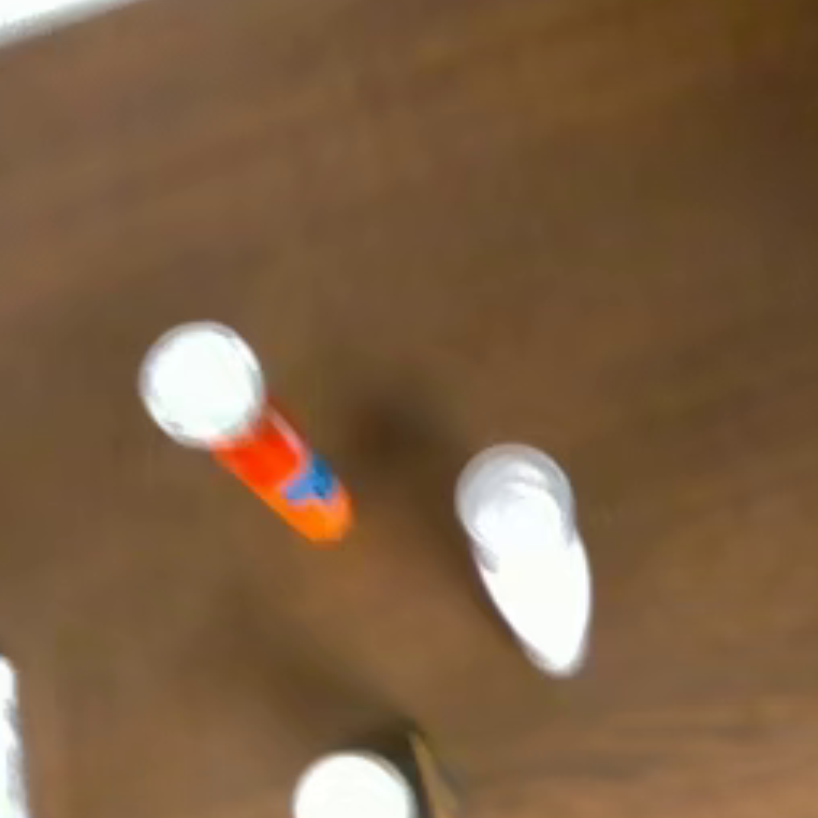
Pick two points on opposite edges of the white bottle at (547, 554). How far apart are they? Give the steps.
Real span ≈ 3.0 cm
Edges: (485, 578), (582, 542)
Apparent span = sqrt((582 - 485)^2 + (578 - 542)^2) = 103 px
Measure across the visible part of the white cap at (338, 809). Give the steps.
Real span ≈ 3.5 cm
Edges: (294, 809), (417, 809)
Apparent span = 417 - 294 = 123 px
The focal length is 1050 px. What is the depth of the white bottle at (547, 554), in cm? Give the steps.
Depth = focal length * real span / apparent span = 1050 * 3.0 / 103 = 30.6 cm
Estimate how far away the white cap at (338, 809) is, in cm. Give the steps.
Depth = focal length * real span / apparent span = 1050 * 3.5 / 123 = 29.9 cm
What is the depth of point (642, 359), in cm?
43.1
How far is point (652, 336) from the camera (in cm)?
43.4
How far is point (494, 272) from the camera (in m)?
0.450
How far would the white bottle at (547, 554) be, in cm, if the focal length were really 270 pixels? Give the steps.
Depth = focal length * real span / apparent span = 270 * 3.0 / 103 = 7.9 cm
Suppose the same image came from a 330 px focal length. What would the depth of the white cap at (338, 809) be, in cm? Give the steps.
Depth = focal length * real span / apparent span = 330 * 3.5 / 123 = 9.4 cm
